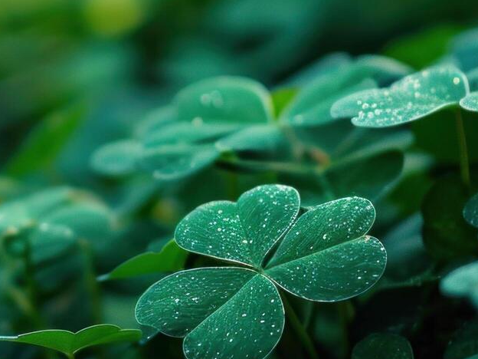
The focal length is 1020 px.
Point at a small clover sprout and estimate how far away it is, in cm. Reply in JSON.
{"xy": [260, 272], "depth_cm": 12.8}
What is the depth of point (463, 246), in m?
0.136
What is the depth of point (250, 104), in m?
0.157
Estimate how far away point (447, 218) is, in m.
0.138
